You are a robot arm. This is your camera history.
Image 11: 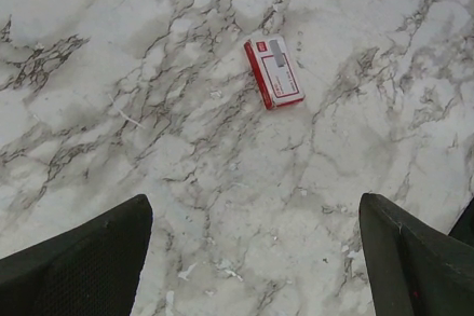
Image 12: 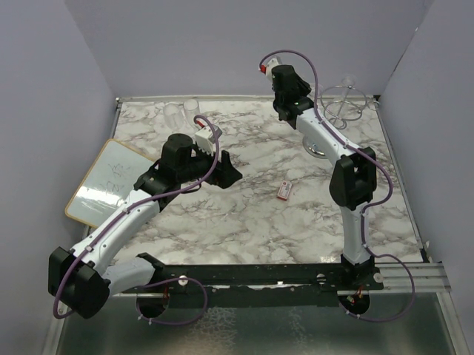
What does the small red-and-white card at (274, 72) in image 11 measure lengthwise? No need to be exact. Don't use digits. seven centimetres
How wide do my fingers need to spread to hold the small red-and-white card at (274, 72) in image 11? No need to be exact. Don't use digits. four centimetres
